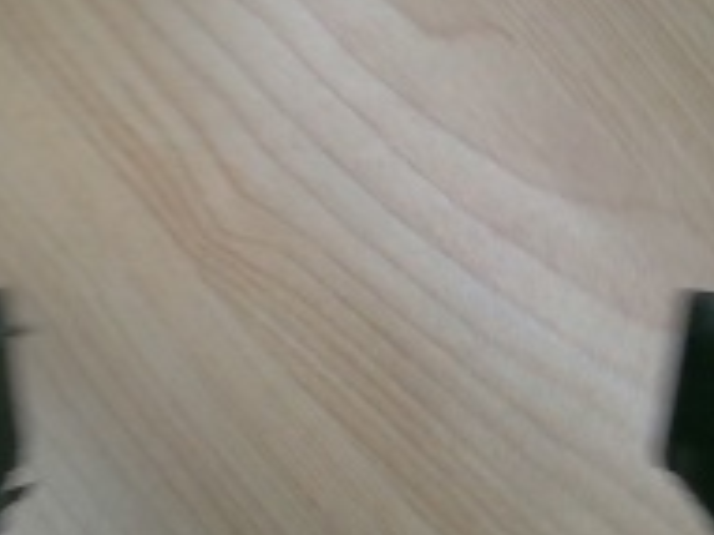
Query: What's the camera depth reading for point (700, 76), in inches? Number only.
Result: 7.3
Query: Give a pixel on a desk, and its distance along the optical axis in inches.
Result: (383, 215), 7.0 in
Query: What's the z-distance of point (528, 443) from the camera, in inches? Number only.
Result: 7.1
